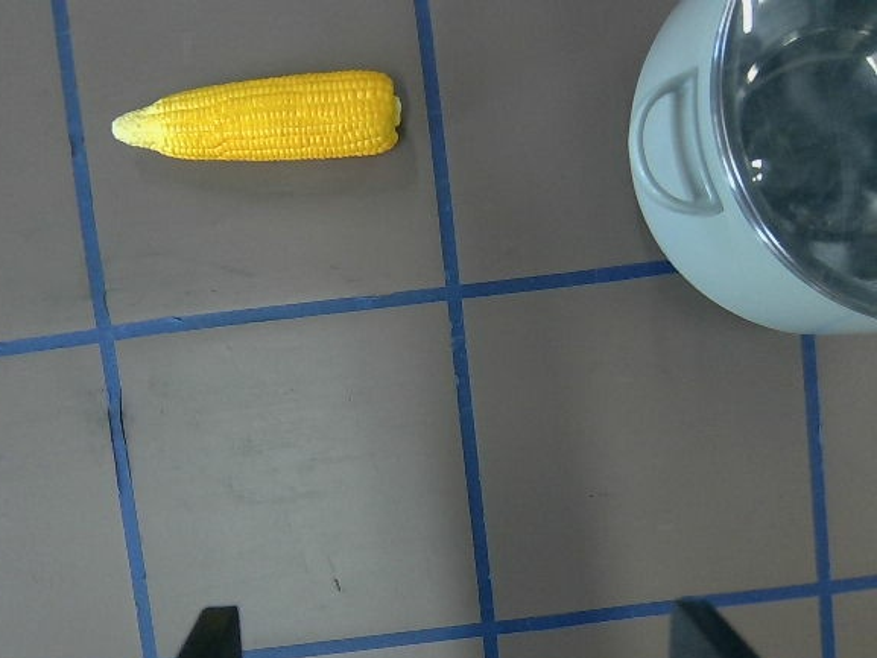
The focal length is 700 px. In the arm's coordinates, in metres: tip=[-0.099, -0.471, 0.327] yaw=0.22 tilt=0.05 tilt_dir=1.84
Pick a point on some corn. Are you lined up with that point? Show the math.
Corn: pixel (332, 114)
Going straight down, the gripper lands at: (414, 423)
Error right in the picture ~ -0.050 m
Error up in the picture ~ 0.197 m
Picture right, in the arm's axes = (cos(yaw), sin(yaw)) = (cos(0.22), sin(0.22)) = (0.976, 0.218)
Picture up, in the arm's axes = (-sin(yaw), cos(yaw)) = (-0.218, 0.976)
Move = error right * picture right + error up * picture up = -0.050 * (0.976, 0.218) + 0.197 * (-0.218, 0.976) = (-0.092, 0.181) m
Target = tip + move = (-0.099, -0.471) + (-0.092, 0.181) = (-0.191, -0.290) m
Distance to move = sqrt((-0.092)**2 + 0.181**2) = 0.203 m
Lined up (within 0.02 m)? 0.203 >= 0.02, so no
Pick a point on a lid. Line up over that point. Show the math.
Lid: pixel (794, 72)
Going straight down, the gripper lands at: (414, 423)
Error right in the picture ~ 0.234 m
Error up in the picture ~ 0.221 m
Picture right, in the arm's axes = (cos(yaw), sin(yaw)) = (cos(0.22), sin(0.22)) = (0.976, 0.218)
Picture up, in the arm's axes = (-sin(yaw), cos(yaw)) = (-0.218, 0.976)
Move = error right * picture right + error up * picture up = 0.234 * (0.976, 0.218) + 0.221 * (-0.218, 0.976) = (0.180, 0.267) m
Target = tip + move = (-0.099, -0.471) + (0.180, 0.267) = (0.081, -0.204) m
Distance to move = sqrt(0.180**2 + 0.267**2) = 0.322 m
Lined up before moving (within 0.02 m)? 0.322 >= 0.02, so no
